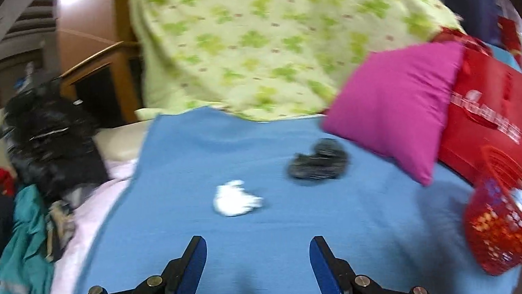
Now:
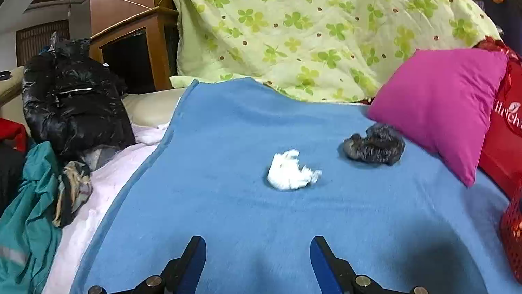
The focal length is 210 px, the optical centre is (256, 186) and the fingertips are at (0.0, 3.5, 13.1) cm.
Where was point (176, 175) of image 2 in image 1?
[145, 210]
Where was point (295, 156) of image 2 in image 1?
[238, 185]
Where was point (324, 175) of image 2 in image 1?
[267, 199]
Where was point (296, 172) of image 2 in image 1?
[241, 198]
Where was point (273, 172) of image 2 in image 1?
[219, 202]
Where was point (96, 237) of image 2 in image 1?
[84, 267]
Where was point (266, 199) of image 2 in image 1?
[216, 225]
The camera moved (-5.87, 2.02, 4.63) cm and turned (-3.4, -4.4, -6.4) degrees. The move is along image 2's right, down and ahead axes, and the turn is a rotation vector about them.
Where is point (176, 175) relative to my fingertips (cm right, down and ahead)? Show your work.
Same point in image 1: (145, 210)
Lens distortion: too large to triangulate
Depth ~ 35.4 cm
Right of the camera ~ -14.2 cm
Down from the camera ~ -1.8 cm
From the fingertips = (right, down, depth) - fingertips = (-14.2, -1.8, 35.4) - (0.0, 3.5, 13.1) = (-14.2, -5.3, 22.3) cm
Would the fingertips close on that exact spot? no
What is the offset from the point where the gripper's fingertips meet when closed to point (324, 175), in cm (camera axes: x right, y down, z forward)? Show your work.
Same point in image 1: (267, 199)
Lens distortion: small
Corrected for the turn = (267, 199) rotated by (3.4, 4.4, 6.4) degrees = (282, 189)
Shift in x = 282 - 324 = -42 px
Pixels from centre = 282 - 256 = 26 px
Depth = (focal length * move right - pixels from centre * move ahead) / shift = (210 * (-5.87) - 26 * 4.63) / (-42) = (-1232.7 - 120.38) / (-42) = -1353.08 / (-42) = 32.2 cm
Right of the camera ~ 10.7 cm
Down from the camera ~ -1.7 cm
From the fingertips = (right, down, depth) - fingertips = (10.7, -1.7, 32.2) - (0.0, 3.5, 13.1) = (10.7, -5.2, 19.1) cm
Would the fingertips close on that exact spot? no
